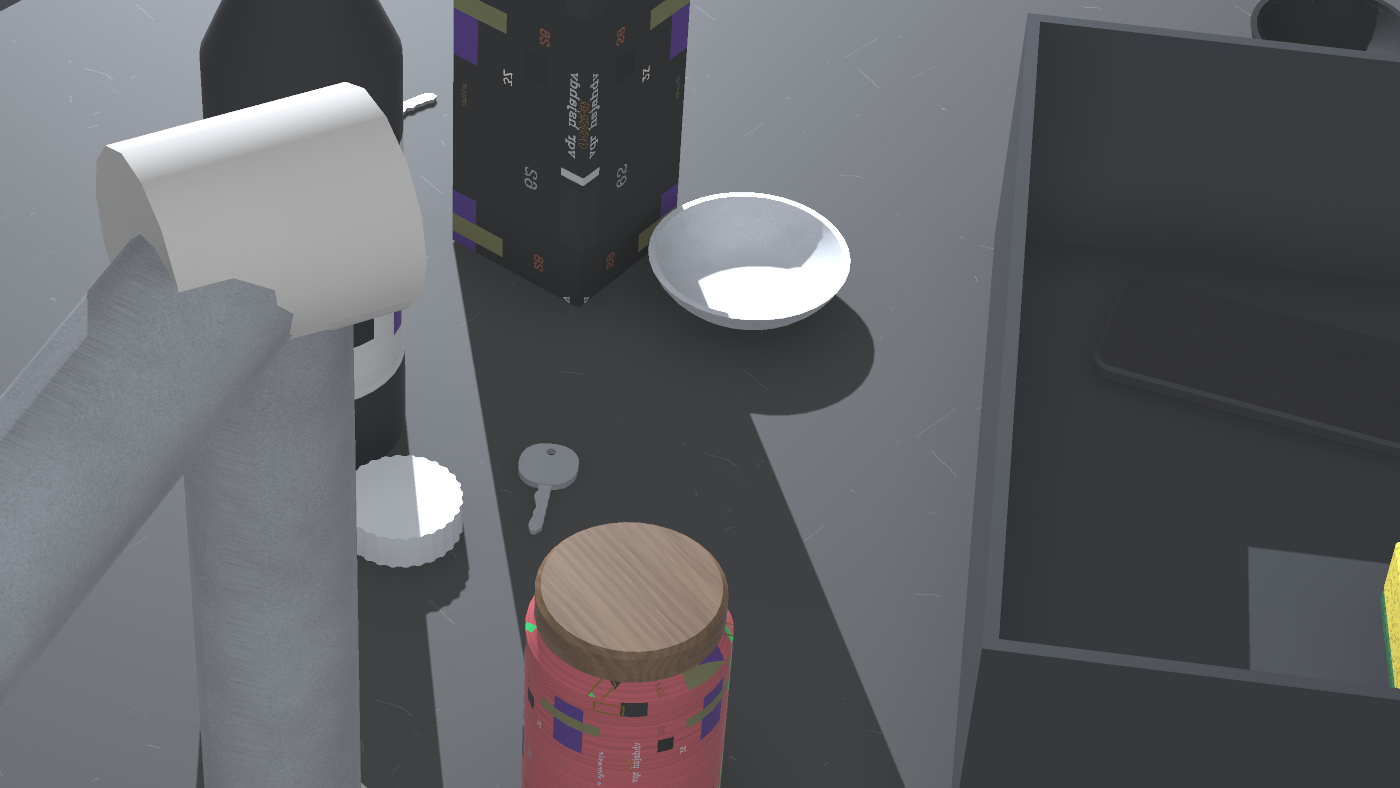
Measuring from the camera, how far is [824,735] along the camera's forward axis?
47.55 inches

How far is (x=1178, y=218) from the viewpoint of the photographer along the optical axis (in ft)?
4.655

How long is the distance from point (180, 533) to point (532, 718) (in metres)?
0.219

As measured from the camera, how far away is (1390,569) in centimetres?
125.8

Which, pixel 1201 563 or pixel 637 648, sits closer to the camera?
pixel 637 648

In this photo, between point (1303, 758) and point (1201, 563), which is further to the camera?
point (1201, 563)

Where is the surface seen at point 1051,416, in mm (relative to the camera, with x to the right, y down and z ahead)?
(148, 9, 1347)

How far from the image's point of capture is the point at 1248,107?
1375mm

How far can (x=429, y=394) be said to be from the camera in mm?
1340

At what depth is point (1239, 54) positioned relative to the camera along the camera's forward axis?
4.455 ft

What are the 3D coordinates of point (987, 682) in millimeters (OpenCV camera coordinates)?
(98, 98, 1090)

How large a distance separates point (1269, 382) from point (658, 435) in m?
0.262

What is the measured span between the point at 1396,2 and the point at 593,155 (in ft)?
1.582

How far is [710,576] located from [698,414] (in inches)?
9.52

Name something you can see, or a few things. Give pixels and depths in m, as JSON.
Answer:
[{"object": "bowl", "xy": [749, 259], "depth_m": 1.412}, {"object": "key", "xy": [546, 475], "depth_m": 1.302}]

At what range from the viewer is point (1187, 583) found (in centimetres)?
127.6

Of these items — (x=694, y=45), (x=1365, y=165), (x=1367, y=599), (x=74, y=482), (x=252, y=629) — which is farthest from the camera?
(x=694, y=45)

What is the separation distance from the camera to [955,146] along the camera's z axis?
1489 mm
